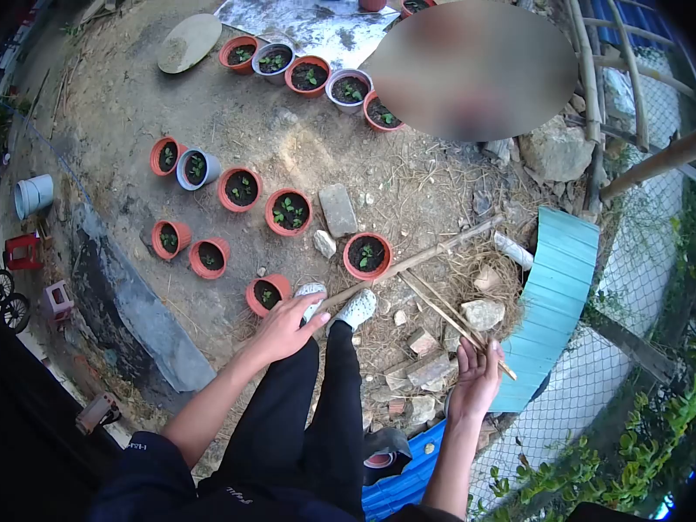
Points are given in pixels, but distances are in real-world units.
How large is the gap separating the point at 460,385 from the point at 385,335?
0.802m

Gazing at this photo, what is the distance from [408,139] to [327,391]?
94.6cm

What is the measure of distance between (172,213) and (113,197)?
48.2cm

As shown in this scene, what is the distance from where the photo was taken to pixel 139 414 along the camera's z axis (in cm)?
131.1

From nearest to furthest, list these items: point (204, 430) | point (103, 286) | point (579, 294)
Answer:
1. point (204, 430)
2. point (579, 294)
3. point (103, 286)

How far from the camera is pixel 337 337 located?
0.991m

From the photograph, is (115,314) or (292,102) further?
(115,314)

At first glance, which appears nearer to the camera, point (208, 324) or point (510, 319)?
point (510, 319)

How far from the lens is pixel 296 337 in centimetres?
43.0

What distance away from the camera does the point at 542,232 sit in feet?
3.146

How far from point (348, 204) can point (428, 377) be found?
2.841ft

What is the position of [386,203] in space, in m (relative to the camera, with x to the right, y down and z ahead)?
(0.154, -0.230, 1.050)

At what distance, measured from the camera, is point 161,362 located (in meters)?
1.165

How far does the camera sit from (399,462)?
1.090 m

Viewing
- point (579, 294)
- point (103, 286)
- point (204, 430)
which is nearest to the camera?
point (204, 430)

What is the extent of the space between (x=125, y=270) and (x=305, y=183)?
113.4 cm

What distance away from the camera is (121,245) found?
3.600ft

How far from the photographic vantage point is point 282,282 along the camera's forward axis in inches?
41.96

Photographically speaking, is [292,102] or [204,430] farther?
[292,102]

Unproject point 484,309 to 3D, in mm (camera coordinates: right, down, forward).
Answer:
(581, 200, 1025)

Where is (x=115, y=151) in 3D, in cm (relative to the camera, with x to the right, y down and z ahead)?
(-129.3, -63.5, 98.2)

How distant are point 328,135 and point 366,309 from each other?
2.396 feet

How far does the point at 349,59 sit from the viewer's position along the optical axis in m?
0.904
